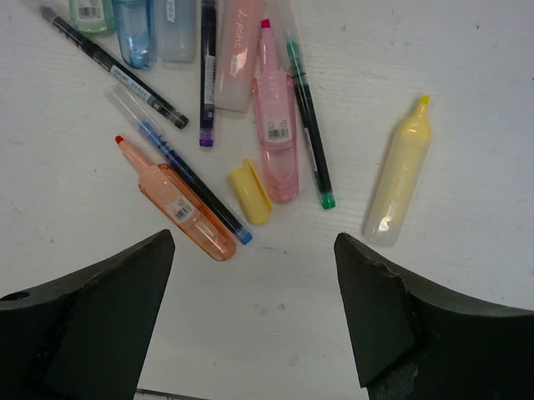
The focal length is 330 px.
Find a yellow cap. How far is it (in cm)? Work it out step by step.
Position in the image: (256, 206)
Edge pixels: (239, 169), (264, 221)
Apparent span = √((264 − 239)² + (221 − 169)²) = 58 px
Actual span ≈ 3.9 cm
Depth = focal length × actual span / apparent span = 330 × 3.9 / 58 = 22.2 cm
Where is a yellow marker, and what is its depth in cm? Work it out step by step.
Position in the image: (412, 137)
Edge pixels: (377, 244), (425, 96)
Apparent span = √((425 − 377)² + (244 − 96)²) = 156 px
Actual span ≈ 10.4 cm
Depth = focal length × actual span / apparent span = 330 × 10.4 / 156 = 22.0 cm
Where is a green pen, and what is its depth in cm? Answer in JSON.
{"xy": [286, 33], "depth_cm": 20.2}
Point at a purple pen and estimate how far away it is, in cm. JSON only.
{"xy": [209, 37], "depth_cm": 20.5}
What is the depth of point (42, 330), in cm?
6.3
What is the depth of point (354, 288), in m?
0.118
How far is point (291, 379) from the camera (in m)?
0.281
